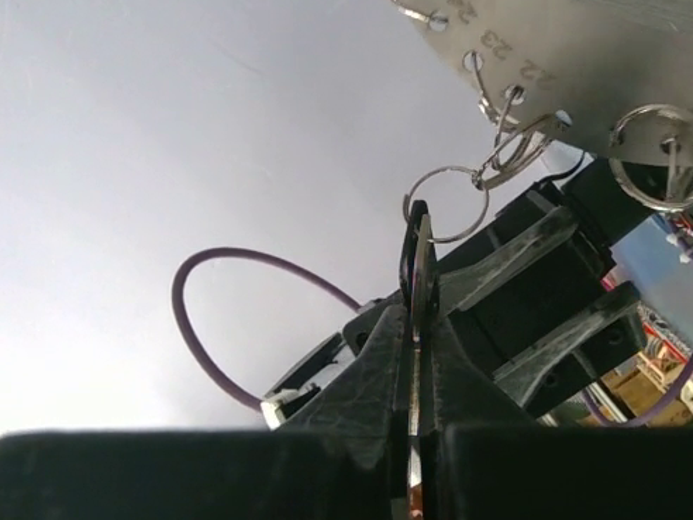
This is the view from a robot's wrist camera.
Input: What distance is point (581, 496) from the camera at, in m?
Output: 0.031
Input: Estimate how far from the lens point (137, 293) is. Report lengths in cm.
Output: 74.9
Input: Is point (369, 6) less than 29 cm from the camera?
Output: No
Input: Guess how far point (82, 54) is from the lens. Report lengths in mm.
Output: 603
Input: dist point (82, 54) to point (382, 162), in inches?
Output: 12.9
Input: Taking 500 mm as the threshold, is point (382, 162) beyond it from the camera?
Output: Yes
